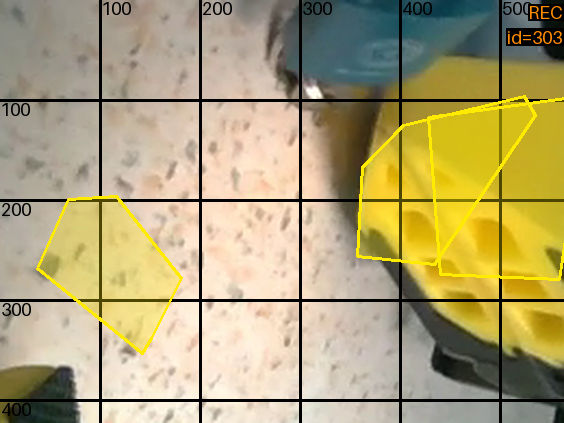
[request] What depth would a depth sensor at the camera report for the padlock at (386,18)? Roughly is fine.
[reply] 4 inches
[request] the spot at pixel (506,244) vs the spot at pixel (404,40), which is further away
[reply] The spot at pixel (506,244)
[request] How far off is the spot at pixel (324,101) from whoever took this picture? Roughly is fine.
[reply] 6 inches
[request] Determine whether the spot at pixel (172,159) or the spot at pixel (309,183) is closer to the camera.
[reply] The spot at pixel (172,159)
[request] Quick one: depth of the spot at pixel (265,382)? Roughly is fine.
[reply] 7 inches
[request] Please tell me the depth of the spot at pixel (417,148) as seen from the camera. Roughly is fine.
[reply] 6 inches
